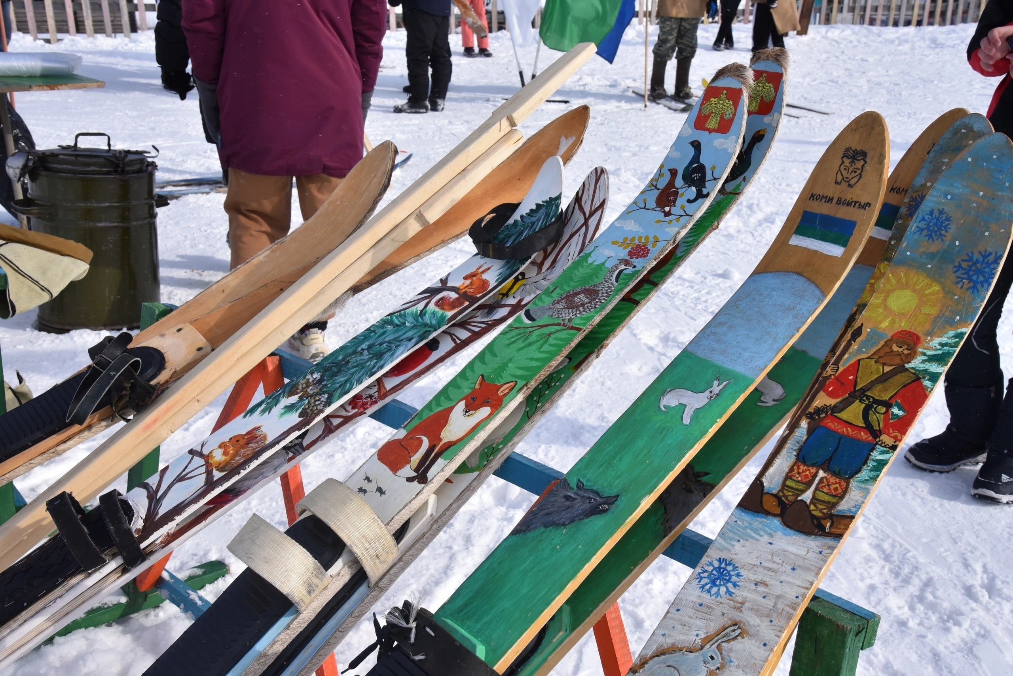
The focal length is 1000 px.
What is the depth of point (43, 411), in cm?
177.6
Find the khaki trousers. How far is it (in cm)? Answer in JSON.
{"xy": [268, 209], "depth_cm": 304.8}
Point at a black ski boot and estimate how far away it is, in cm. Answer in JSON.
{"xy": [959, 430], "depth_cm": 257.8}
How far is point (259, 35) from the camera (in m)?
2.81
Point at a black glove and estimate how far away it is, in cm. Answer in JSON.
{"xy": [209, 110], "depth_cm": 306.5}
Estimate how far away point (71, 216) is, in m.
3.08
